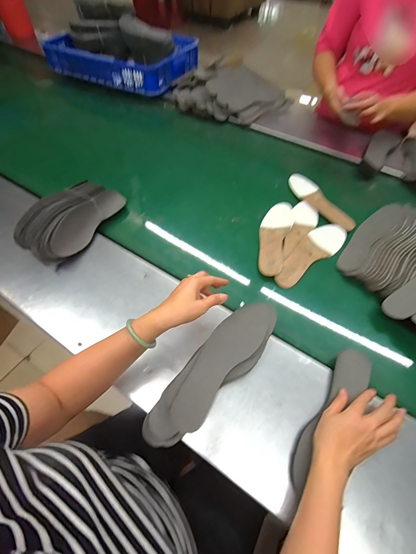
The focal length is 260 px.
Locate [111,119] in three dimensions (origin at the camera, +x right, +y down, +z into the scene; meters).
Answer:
(-0.480, -0.786, 1.313)

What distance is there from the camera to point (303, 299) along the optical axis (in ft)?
2.02

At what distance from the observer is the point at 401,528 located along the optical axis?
0.38 meters

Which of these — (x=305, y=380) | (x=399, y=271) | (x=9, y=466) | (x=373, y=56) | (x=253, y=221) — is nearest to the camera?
(x=9, y=466)

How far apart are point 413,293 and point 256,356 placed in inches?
14.42

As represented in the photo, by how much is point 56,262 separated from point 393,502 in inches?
30.17

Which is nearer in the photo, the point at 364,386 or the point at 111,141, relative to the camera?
the point at 364,386

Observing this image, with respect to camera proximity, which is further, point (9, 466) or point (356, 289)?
point (356, 289)

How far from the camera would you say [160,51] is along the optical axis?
1.12 m

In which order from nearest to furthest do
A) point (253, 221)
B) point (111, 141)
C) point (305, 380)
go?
point (305, 380)
point (253, 221)
point (111, 141)

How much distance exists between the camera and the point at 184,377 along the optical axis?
18.15 inches

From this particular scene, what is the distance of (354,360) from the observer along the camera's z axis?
0.51 m

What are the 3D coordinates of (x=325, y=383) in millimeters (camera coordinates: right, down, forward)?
(213, 195, 481)

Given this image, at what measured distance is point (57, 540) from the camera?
20.2 cm

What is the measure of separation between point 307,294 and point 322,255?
0.387 ft

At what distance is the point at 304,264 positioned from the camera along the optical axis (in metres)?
0.65

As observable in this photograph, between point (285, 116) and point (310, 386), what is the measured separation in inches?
40.61

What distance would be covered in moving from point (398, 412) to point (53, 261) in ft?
2.41

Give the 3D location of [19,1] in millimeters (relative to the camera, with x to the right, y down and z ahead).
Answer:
(-1088, -1590, 1522)

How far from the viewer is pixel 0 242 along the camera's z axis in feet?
2.22

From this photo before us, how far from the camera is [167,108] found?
1119 mm

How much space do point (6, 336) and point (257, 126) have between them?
141.2 centimetres
